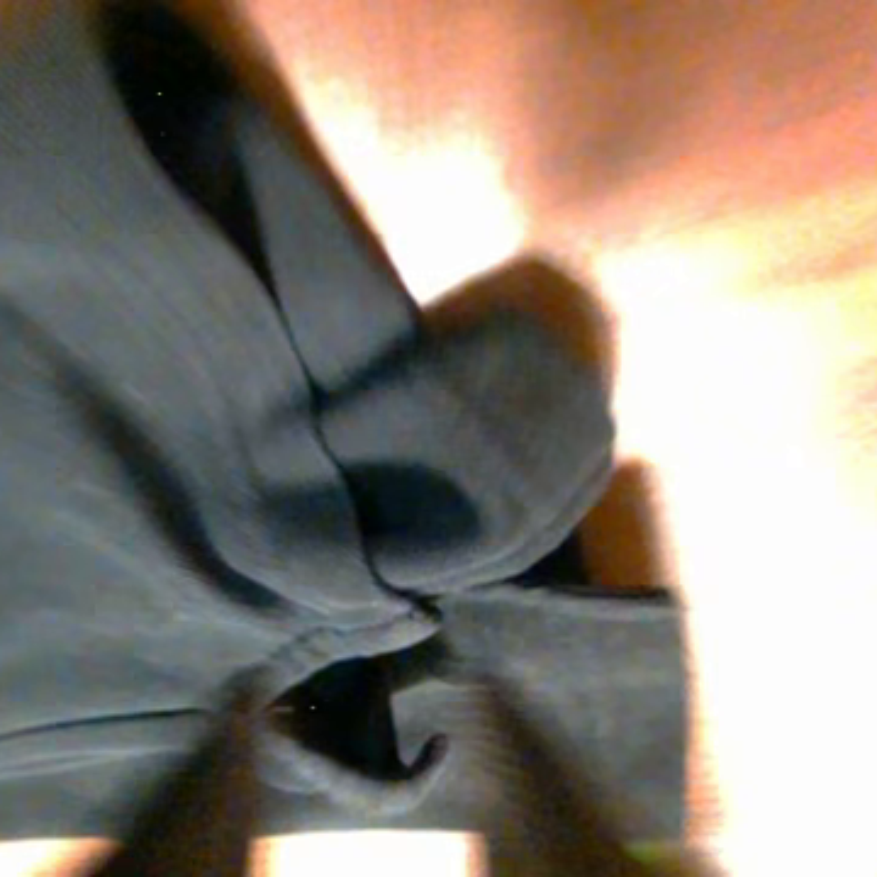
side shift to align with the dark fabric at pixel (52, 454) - 6 centimeters to the left
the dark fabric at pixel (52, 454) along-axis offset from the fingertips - 6 centimeters
